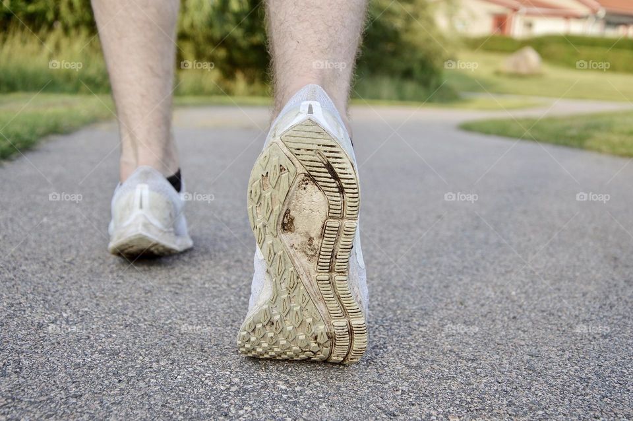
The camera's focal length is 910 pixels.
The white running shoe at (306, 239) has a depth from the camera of 83.5 cm.
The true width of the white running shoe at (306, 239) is 9.5 cm.
